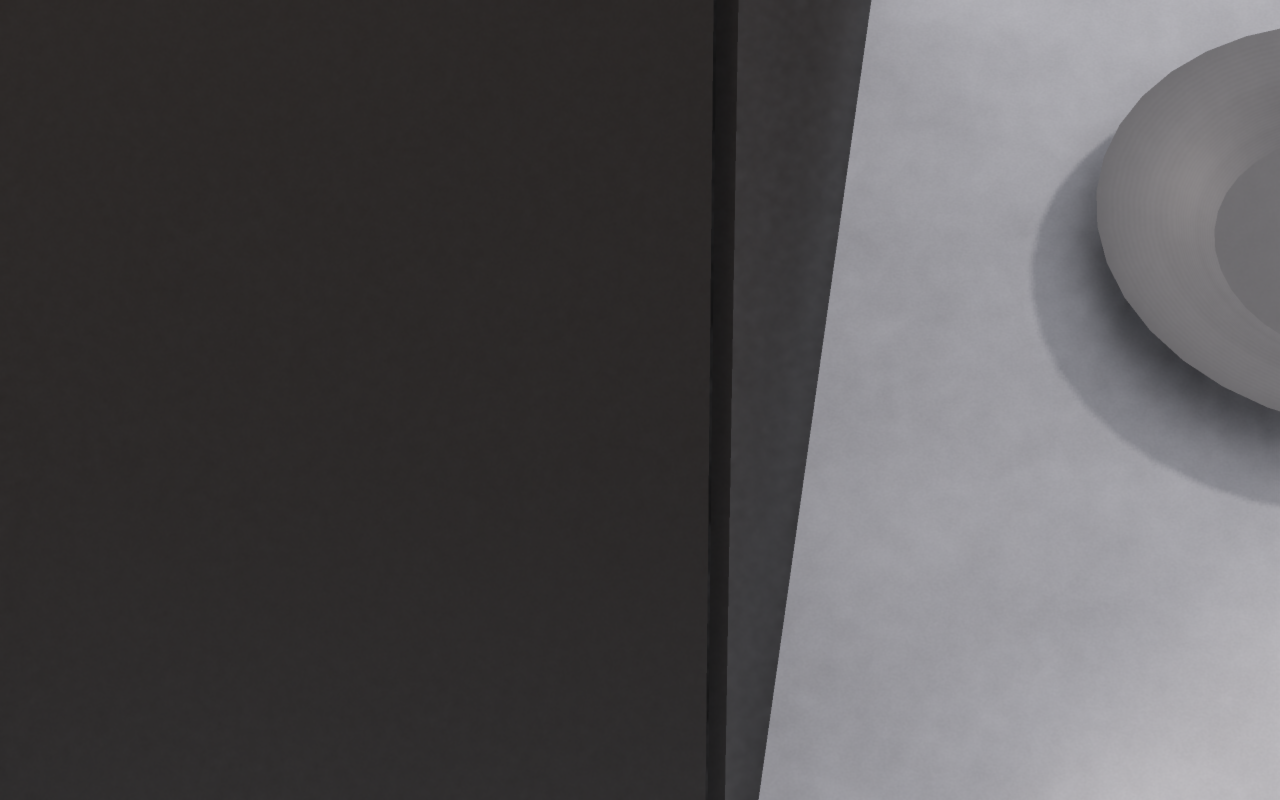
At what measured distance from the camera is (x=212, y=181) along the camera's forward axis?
0.677 meters

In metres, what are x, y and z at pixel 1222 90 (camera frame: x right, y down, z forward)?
(0.155, -0.083, 1.064)

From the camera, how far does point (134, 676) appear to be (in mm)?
794

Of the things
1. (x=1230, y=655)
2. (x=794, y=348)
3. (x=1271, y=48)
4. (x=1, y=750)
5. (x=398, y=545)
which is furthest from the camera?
(x=1271, y=48)

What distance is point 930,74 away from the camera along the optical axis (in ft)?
3.562

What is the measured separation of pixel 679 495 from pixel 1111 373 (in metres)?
0.314

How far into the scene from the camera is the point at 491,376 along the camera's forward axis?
70.7 cm

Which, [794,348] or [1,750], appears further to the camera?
[794,348]

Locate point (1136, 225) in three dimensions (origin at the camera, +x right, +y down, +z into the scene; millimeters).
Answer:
(128, -45, 1033)

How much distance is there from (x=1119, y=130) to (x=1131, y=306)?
0.167 ft

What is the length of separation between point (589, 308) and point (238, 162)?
2.59 inches

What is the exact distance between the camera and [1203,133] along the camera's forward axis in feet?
3.465

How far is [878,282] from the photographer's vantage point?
1.038m

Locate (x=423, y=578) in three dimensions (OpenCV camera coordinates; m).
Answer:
(-0.041, 0.034, 0.755)

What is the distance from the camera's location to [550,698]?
30.71 inches

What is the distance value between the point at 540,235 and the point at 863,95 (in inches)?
16.37

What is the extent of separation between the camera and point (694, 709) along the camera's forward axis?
77.6 cm

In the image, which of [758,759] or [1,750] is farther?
[758,759]

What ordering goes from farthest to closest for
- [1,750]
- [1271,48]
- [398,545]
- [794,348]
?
[1271,48], [794,348], [1,750], [398,545]

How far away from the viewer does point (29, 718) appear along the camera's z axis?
0.810 m

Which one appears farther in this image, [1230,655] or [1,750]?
[1230,655]

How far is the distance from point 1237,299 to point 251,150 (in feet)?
1.377

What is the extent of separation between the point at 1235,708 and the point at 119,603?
30.1 centimetres
